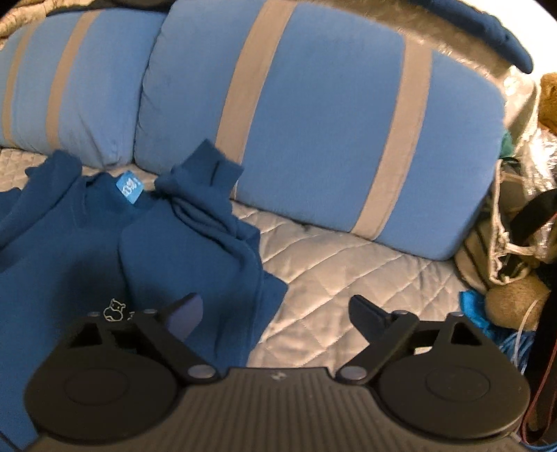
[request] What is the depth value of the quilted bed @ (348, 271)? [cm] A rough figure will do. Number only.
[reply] 31
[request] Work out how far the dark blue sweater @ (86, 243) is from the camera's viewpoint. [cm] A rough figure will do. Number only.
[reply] 25
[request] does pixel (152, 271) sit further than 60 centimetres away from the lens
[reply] no
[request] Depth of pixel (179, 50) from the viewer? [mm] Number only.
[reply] 281
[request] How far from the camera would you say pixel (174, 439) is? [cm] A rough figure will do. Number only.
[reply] 3
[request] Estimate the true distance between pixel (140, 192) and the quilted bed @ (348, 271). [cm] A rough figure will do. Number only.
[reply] 30
